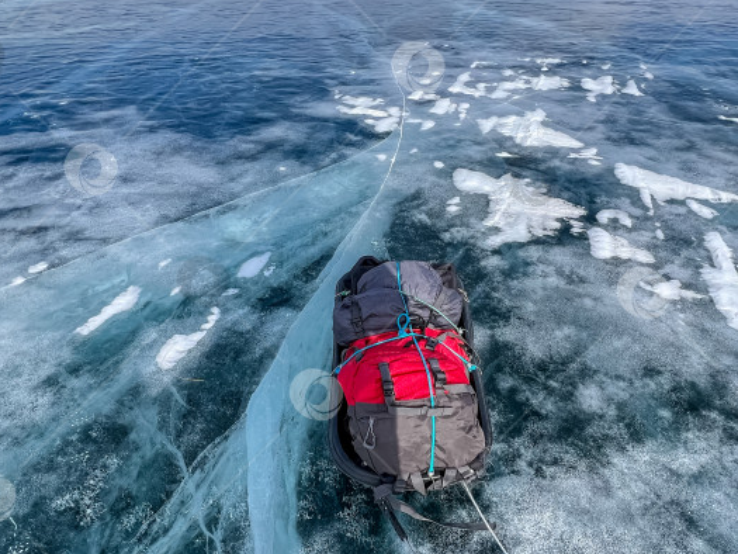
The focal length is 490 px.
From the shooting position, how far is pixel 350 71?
1187 cm

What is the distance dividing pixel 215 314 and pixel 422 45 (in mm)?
11469

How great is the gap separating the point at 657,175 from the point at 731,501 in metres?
5.18

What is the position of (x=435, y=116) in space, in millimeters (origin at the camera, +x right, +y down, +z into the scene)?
(1245, -2917, 9053)

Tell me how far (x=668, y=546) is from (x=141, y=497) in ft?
10.7

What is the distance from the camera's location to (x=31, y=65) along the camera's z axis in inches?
493

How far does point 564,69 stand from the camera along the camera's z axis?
11.5m

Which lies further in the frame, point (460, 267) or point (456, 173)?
point (456, 173)

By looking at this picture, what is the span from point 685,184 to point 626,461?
490 cm

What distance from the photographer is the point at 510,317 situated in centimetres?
446

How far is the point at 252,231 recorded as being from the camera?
591 centimetres

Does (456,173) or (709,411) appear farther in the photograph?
(456,173)

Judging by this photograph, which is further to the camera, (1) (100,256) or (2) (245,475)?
(1) (100,256)

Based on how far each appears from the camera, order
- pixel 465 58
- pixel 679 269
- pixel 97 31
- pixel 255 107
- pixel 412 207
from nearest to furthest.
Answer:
1. pixel 679 269
2. pixel 412 207
3. pixel 255 107
4. pixel 465 58
5. pixel 97 31

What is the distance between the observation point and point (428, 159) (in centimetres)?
749

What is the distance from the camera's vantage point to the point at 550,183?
263 inches

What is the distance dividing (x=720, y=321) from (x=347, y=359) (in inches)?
139

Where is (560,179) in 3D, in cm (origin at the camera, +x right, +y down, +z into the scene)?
(271, -136, 679)

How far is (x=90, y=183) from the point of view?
6.98m

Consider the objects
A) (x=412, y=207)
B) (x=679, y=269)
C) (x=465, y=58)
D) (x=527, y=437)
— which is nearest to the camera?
(x=527, y=437)

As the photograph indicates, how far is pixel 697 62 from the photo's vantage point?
1199cm

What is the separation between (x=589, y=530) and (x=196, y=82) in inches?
449

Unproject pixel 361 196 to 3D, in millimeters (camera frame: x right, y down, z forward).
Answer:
(-68, -1054, 6565)
